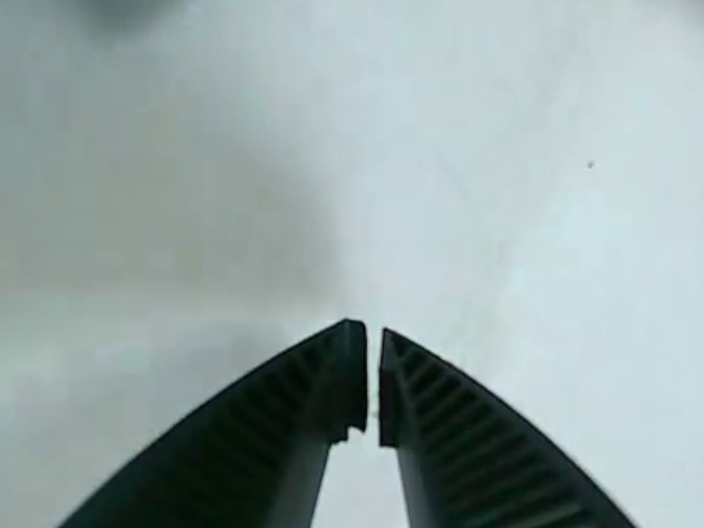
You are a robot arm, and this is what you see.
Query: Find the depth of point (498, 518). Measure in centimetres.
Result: 8.6 centimetres
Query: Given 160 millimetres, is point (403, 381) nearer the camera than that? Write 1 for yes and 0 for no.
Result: 1
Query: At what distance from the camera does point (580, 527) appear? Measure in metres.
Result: 0.084 metres
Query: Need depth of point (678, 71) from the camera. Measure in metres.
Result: 0.140 metres
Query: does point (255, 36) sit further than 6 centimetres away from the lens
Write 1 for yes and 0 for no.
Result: 1
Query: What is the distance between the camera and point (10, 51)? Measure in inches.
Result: 4.7 inches
